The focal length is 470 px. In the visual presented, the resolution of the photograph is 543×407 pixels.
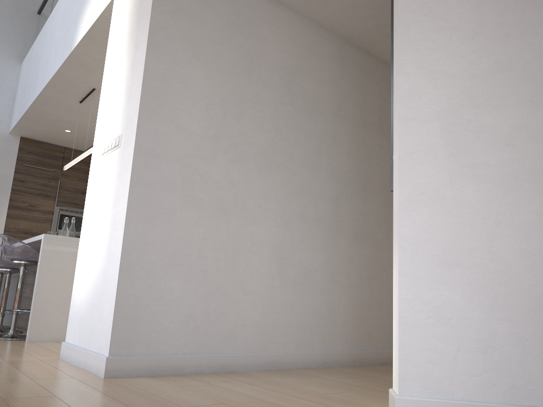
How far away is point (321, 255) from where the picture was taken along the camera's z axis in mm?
3290

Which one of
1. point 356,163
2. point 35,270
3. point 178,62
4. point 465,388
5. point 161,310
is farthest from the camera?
point 35,270

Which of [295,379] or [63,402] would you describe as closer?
[63,402]

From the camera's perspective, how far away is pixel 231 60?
3019 mm

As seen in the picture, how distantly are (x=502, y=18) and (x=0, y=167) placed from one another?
644 cm

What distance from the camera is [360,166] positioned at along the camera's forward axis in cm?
367

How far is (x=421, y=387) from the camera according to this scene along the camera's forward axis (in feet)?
5.54

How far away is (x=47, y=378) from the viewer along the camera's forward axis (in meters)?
2.17

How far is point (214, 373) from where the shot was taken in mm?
2617

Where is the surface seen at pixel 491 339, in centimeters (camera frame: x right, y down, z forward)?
(79, 49, 169)

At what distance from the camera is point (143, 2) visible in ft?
9.30

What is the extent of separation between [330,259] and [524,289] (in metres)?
1.70

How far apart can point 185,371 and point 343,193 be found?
67.4 inches

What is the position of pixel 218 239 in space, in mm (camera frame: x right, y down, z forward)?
(-312, 215, 2783)

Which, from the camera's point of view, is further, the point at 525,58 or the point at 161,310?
the point at 161,310

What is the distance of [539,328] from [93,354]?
6.70 feet

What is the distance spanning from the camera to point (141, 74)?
2.63 metres

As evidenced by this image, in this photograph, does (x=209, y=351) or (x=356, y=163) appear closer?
(x=209, y=351)

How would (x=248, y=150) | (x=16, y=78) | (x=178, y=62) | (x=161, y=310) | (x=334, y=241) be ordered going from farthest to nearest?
(x=16, y=78) > (x=334, y=241) > (x=248, y=150) > (x=178, y=62) > (x=161, y=310)

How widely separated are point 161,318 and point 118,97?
1370 millimetres

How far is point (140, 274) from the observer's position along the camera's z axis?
2458 mm

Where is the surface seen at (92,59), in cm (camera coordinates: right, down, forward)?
(-165, -132, 433)

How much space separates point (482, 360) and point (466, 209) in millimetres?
551
